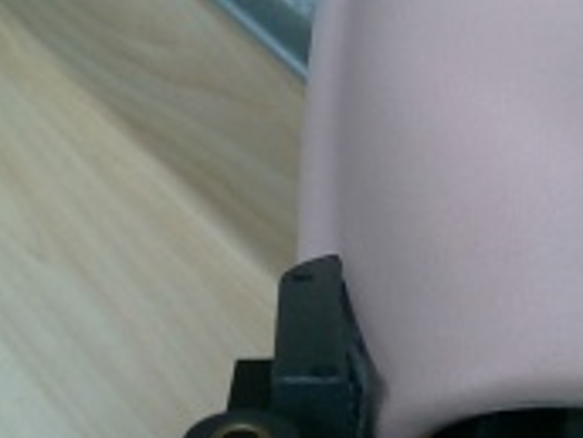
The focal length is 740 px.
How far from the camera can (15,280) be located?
1.247 ft

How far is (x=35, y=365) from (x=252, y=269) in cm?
11.7

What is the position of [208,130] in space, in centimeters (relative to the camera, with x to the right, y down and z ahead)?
(-4.3, -4.6, 39.4)

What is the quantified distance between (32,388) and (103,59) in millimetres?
182

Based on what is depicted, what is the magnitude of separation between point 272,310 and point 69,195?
0.126 metres

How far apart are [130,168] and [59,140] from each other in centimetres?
4.4

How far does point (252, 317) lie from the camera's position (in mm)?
357

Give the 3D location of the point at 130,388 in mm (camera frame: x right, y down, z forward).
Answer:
(-77, 82, 354)

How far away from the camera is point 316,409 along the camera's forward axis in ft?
0.249

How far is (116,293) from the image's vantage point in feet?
1.216

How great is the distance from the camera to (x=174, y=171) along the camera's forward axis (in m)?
0.389

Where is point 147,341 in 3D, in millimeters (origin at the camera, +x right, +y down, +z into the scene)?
(-70, 60, 360)

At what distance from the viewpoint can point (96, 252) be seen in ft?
1.245

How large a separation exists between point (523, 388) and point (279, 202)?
30.5 centimetres

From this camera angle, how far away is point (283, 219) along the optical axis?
37.2 cm

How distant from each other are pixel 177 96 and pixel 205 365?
146 millimetres

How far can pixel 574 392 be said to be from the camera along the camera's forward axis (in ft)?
0.235

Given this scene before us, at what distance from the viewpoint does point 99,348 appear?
36.2cm
